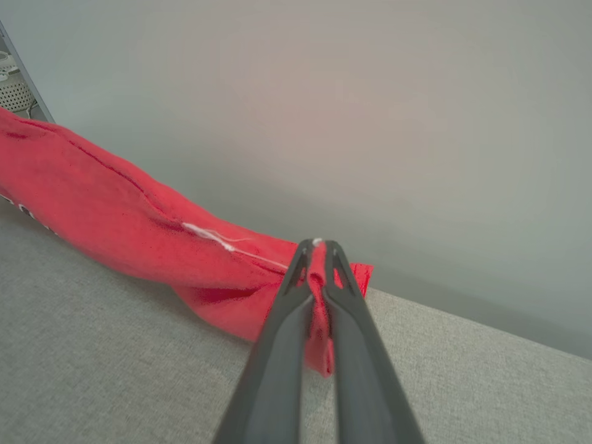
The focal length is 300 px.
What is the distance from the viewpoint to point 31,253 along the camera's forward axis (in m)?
0.260

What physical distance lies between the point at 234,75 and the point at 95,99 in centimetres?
32.9

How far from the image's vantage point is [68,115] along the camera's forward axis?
0.624 meters

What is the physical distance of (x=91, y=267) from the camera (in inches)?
10.02

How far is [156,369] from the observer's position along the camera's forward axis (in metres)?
0.200

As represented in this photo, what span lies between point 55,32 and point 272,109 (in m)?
0.391

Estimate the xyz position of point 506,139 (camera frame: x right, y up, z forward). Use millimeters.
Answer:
(207, 81, 286)

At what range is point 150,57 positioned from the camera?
418mm

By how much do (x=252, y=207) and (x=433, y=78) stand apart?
34.7 cm

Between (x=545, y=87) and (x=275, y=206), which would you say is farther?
(x=275, y=206)

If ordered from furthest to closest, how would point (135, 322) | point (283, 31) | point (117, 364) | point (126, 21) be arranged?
point (126, 21) → point (283, 31) → point (135, 322) → point (117, 364)

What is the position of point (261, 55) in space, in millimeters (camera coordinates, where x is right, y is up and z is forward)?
(-39, 189, 343)

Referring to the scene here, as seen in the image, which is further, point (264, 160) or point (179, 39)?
point (264, 160)

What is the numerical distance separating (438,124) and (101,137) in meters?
0.636

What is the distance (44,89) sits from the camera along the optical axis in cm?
60.1

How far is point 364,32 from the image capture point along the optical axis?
0.280m

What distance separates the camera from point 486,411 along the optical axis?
19.5 cm
